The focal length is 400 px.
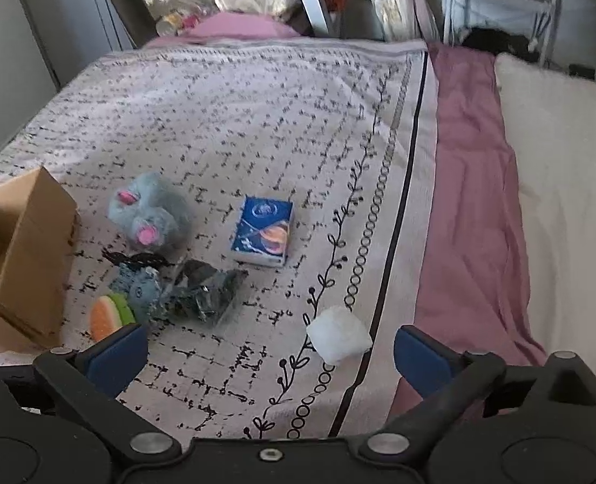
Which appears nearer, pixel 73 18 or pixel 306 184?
pixel 306 184

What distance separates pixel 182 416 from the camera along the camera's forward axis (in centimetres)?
30.7

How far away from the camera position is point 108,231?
1.513ft

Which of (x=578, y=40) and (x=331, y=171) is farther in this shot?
(x=578, y=40)

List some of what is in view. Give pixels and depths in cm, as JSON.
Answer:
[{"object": "pink sheet strip", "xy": [469, 198], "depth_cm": 41.9}, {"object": "blue tissue pack", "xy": [262, 237], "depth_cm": 40.7}, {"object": "burger plush", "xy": [110, 317], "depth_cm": 32.8}, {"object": "small blue plush", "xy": [140, 287], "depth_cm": 35.4}, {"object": "white wad", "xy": [338, 333], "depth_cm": 32.8}, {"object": "grey-and-pink plush", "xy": [152, 214], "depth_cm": 38.2}]

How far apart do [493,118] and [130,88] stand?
65.9cm

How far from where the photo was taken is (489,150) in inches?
17.80

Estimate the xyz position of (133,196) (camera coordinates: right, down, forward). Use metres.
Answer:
(-0.180, -0.049, 0.416)

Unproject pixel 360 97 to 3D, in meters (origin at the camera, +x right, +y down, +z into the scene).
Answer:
(0.099, -0.221, 0.591)

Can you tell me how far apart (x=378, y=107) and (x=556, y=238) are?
1.053ft

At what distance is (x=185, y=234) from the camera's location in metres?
0.44

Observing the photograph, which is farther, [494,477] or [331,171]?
[331,171]

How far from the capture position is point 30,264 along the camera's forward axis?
34.9 centimetres

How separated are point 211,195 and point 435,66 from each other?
451 mm

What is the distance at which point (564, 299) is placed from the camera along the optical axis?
350 mm

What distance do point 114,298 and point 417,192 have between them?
0.35 metres

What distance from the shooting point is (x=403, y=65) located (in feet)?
2.10

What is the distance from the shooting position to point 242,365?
1.122 ft
